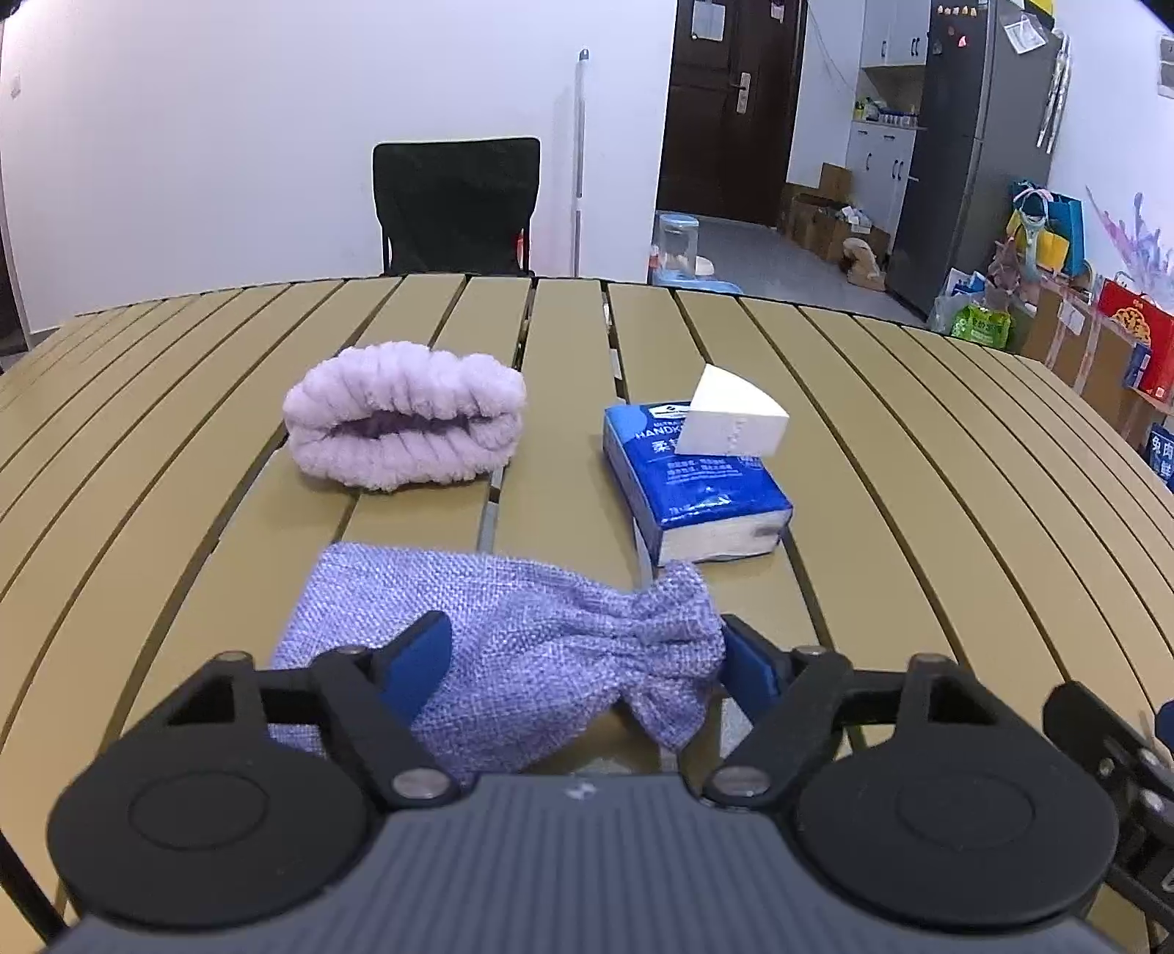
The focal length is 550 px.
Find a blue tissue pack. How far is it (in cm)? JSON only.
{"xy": [695, 508], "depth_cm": 19.0}
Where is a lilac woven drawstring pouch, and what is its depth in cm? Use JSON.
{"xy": [548, 647], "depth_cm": 13.7}
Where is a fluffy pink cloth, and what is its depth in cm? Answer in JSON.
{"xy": [389, 415], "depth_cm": 21.7}
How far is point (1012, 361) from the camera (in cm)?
46.2
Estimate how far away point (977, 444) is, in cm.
30.0
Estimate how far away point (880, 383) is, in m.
0.352
